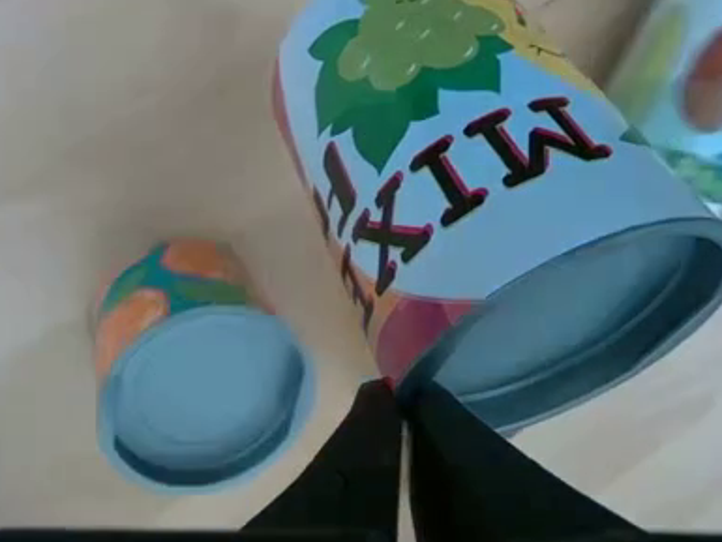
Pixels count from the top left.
the surface at (222,156) range from camera ... 8.1 in
camera-to-surface at (713,381) distance ... 12.0 in
the surface at (482,342) depth (from camera) ... 4.8 in
straight-line distance the surface at (222,156) to the surface at (713,381) ... 10.3 in
camera-nearest of the surface at (681,201) and the surface at (499,512) ... the surface at (499,512)
d(the surface at (19,362), the surface at (681,201)) ... 7.9 in
the surface at (49,497) distance from viewpoint ... 8.8 in
